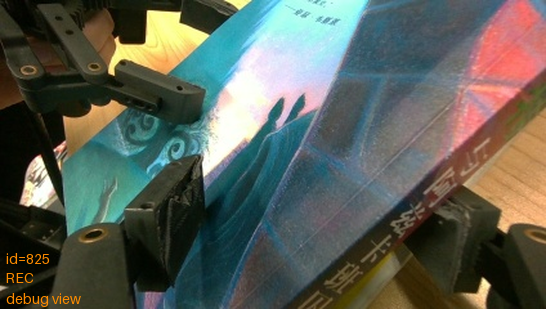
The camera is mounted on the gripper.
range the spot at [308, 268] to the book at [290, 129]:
0.05 m.
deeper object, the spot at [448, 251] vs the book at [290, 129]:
The book at [290, 129].
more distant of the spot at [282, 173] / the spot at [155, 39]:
The spot at [155, 39].
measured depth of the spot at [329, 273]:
0.07 m.
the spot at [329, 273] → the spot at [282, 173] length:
0.03 m.
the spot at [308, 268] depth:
0.07 m.
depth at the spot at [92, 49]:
0.13 m.
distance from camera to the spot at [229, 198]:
0.09 m.
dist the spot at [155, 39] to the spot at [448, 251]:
0.32 m.
